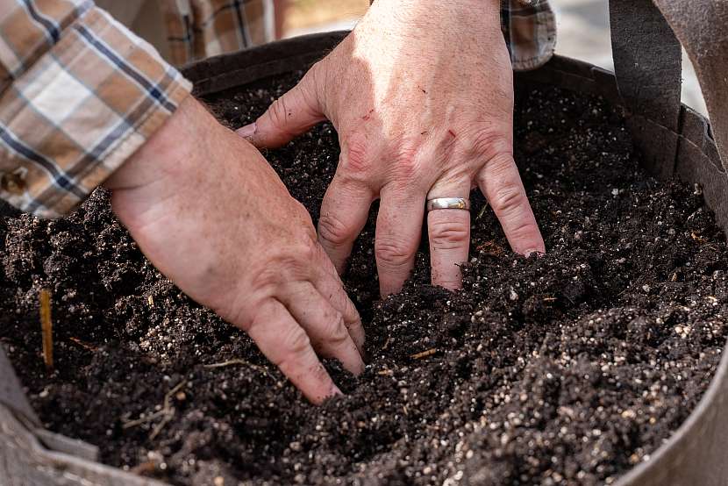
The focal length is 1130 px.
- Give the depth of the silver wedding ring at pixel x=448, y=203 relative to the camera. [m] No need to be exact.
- Roughly 0.62 metres.
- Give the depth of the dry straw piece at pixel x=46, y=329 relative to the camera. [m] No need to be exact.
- Roughly 0.53 metres.
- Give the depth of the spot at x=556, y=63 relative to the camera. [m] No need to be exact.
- Roughly 0.72 metres.
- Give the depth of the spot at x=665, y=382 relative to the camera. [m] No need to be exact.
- Roughly 0.51 metres.
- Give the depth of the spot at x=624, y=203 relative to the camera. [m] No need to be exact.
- Roughly 0.66 metres.
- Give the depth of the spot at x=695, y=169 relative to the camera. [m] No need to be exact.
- Roughly 0.65 metres.
